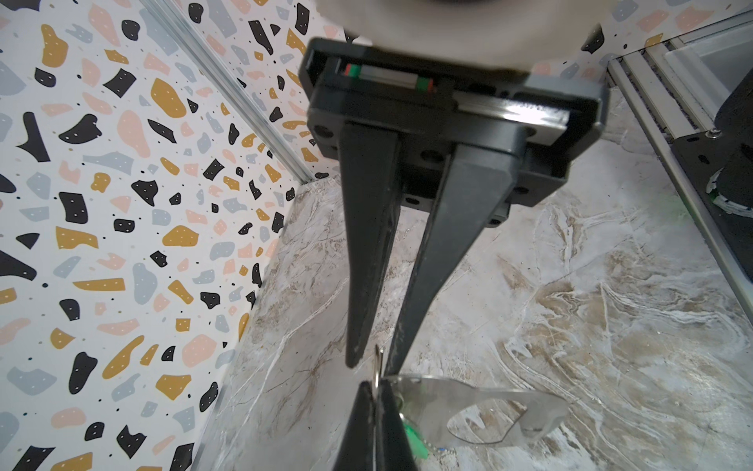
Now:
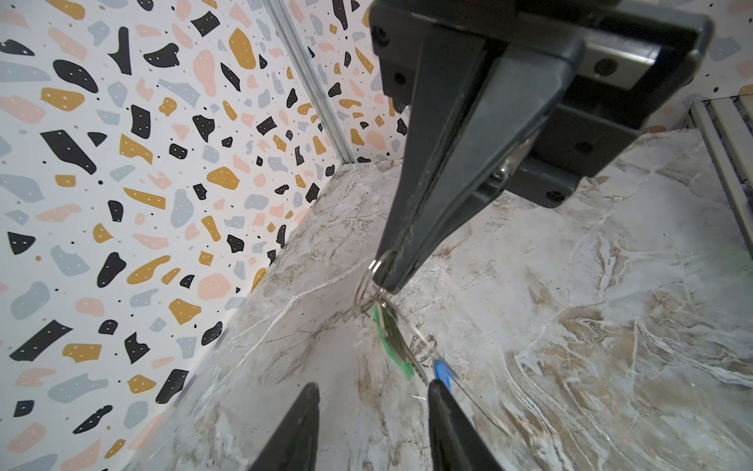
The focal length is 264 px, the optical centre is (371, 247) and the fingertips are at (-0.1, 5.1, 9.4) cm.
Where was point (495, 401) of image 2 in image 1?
[496, 394]
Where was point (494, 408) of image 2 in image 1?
[497, 400]
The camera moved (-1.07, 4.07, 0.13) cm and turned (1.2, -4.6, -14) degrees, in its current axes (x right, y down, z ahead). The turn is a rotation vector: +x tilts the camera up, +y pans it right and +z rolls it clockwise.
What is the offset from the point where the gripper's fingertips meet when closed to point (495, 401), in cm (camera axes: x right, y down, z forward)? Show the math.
In image 1: (496, 394)
Lens distortion: small
With the camera's turn undone = (496, 394) rotated by (-1.2, 4.6, 14) degrees = (482, 437)
Parallax in y = 437 - 401 = 36 px
Pixels from centre = 437 - 247 = 190 px
Depth = (focal length · move down - pixels from centre · move ahead) / parallax = (264 · 4.07 - 190 · 0.13) / 36 = (1074.48 - 24.7) / 36 = 1049.78 / 36 = 29.2 cm
Right of the camera ≈ 13.8 cm
Down from the camera ≈ 15.9 cm
From the fingertips = (right, down, depth) - fingertips = (13.8, 15.9, 29.2) - (-0.1, 5.1, 9.4) = (13.9, 10.8, 19.8) cm
If I closed now, would that point be between the fingertips? no
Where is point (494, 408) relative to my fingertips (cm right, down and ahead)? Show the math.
In image 1: (497, 400)
Lens distortion: small
With the camera's turn undone = (497, 400) rotated by (-1.2, 4.6, 14) degrees = (481, 443)
Parallax in y = 443 - 408 = 35 px
Pixels from centre = 443 - 247 = 196 px
Depth = (focal length · move down - pixels from centre · move ahead) / parallax = (264 · 4.07 - 196 · 0.13) / 35 = (1074.48 - 25.48) / 35 = 1049 / 35 = 30.0 cm
Right of the camera ≈ 14.1 cm
Down from the camera ≈ 17.1 cm
From the fingertips = (right, down, depth) - fingertips = (14.1, 17.1, 30.0) - (-0.1, 5.1, 9.4) = (14.2, 12.0, 20.6) cm
If I closed now, would that point be between the fingertips? no
